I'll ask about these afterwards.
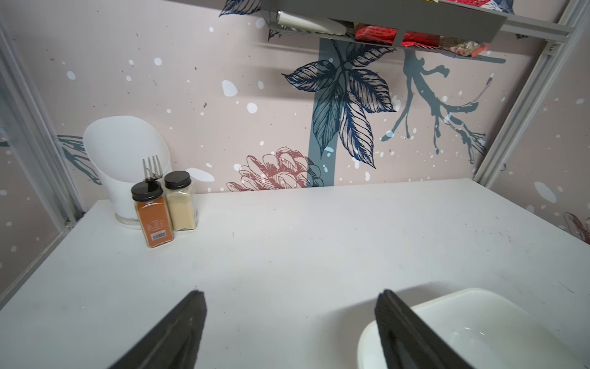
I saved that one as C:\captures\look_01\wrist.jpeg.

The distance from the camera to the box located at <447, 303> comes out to 28.0 centimetres.
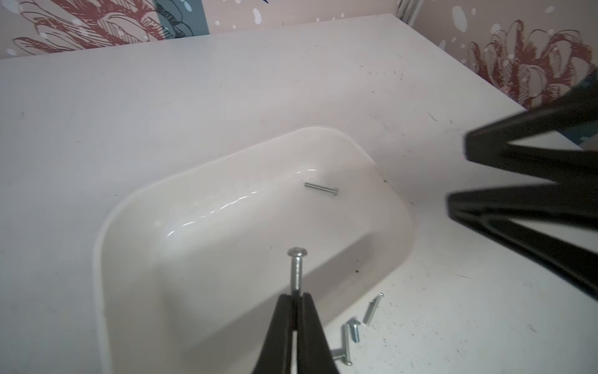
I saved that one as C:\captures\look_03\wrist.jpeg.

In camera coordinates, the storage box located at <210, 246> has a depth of 22.2 centimetres.
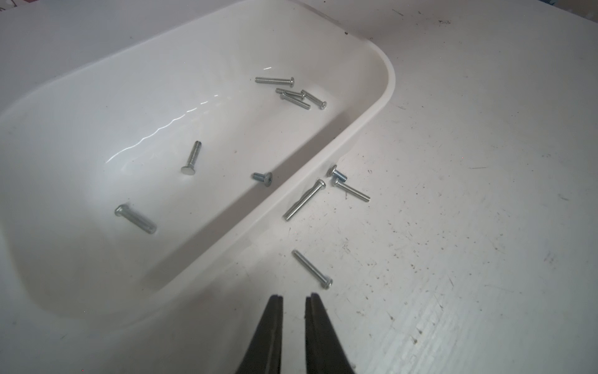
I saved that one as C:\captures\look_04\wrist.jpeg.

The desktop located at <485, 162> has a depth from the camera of 20.3 centimetres.
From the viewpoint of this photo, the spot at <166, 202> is 17.0 centimetres away.
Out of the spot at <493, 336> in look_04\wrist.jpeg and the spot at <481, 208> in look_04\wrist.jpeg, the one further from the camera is the spot at <481, 208> in look_04\wrist.jpeg.
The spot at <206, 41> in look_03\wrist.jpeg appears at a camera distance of 43.9 centimetres.
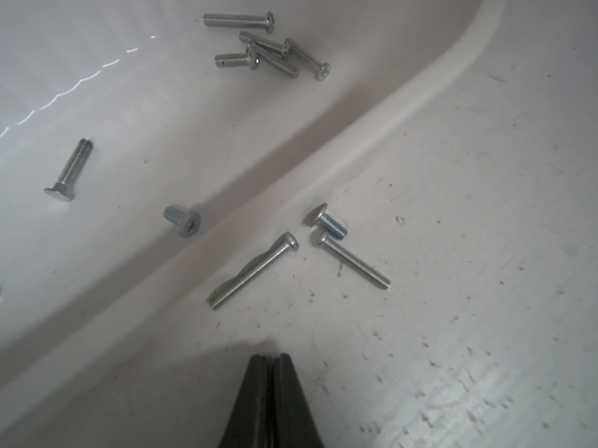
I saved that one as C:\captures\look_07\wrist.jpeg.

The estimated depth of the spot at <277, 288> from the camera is 10.8 centimetres.
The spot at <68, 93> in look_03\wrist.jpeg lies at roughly 32.3 centimetres from the camera.
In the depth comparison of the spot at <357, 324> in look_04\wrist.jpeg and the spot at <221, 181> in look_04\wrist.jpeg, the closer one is the spot at <357, 324> in look_04\wrist.jpeg.
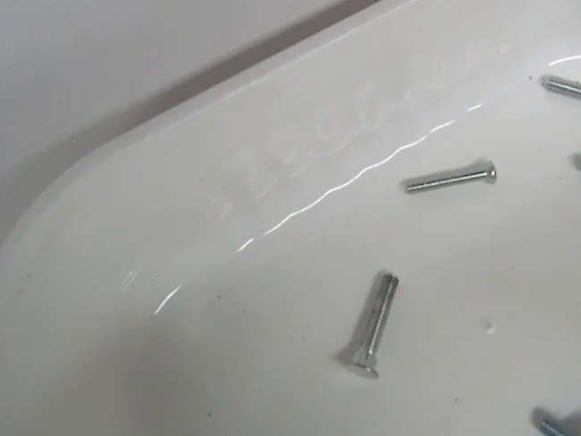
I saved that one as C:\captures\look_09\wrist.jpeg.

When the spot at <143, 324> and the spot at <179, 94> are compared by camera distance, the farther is the spot at <179, 94>.
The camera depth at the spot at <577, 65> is 22.5 centimetres.
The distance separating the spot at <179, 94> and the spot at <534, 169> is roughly 14.3 centimetres.
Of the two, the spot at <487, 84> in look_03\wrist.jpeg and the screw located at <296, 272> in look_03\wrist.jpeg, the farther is the spot at <487, 84> in look_03\wrist.jpeg.
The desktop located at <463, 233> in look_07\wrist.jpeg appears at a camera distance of 11.8 centimetres.
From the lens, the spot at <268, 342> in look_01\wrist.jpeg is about 26.8 centimetres away.
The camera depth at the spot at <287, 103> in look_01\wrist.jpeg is 49.2 centimetres.
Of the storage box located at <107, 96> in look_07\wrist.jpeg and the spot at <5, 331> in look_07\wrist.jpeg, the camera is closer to the spot at <5, 331> in look_07\wrist.jpeg.
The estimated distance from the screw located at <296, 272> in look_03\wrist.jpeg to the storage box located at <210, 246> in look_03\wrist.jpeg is 16.7 centimetres.
